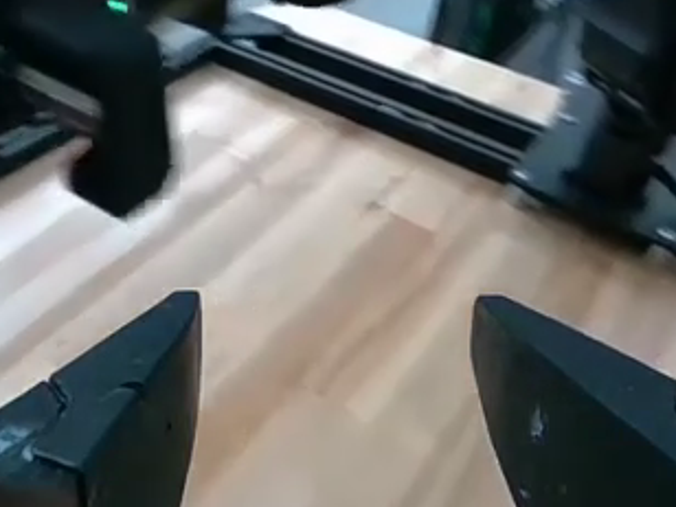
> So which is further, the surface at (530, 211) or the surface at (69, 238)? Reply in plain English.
Comparing how far the surface at (530, 211) and the surface at (69, 238) are from the camera, the farther is the surface at (530, 211).
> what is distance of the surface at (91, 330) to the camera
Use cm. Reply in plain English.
The surface at (91, 330) sits 41.7 centimetres from the camera.
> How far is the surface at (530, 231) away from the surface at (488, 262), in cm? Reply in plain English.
A straight line from the surface at (530, 231) to the surface at (488, 262) would be 5.4 centimetres long.
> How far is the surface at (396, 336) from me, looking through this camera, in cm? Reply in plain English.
In camera coordinates, the surface at (396, 336) has a depth of 44.5 centimetres.
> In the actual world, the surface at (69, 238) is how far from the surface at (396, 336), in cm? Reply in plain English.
The distance separating the surface at (69, 238) and the surface at (396, 336) is roughly 22.8 centimetres.
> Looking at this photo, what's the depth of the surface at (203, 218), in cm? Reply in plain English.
The estimated depth of the surface at (203, 218) from the camera is 50.5 centimetres.
